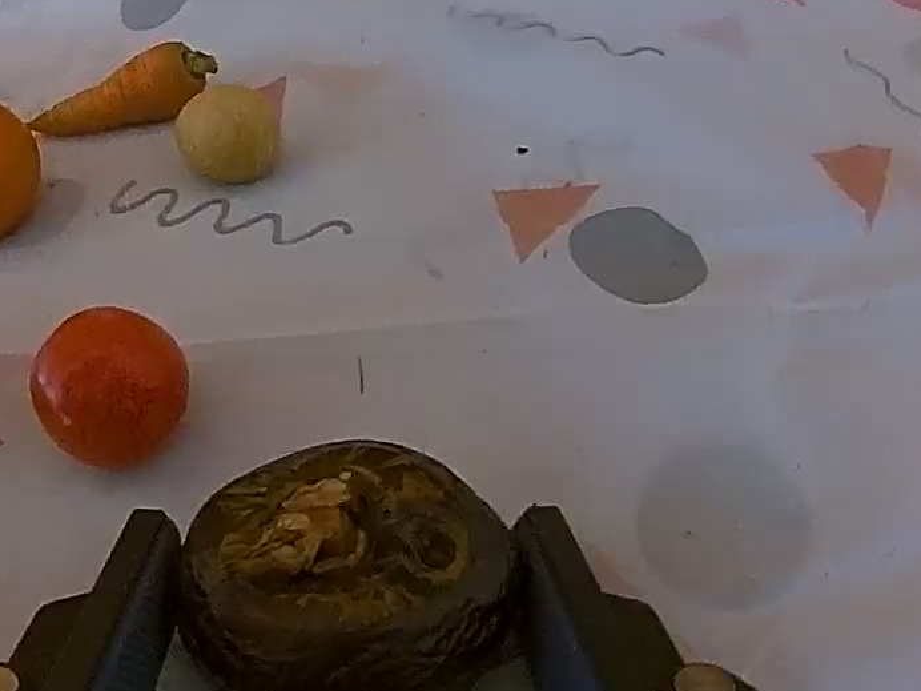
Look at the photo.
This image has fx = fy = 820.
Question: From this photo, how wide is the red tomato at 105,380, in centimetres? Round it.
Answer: 3

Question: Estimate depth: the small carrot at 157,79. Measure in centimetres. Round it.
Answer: 22

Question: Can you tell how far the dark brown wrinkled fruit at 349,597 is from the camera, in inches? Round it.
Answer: 4

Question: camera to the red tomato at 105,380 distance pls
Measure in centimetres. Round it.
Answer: 13

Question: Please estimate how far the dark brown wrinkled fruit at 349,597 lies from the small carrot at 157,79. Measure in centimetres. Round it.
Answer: 17

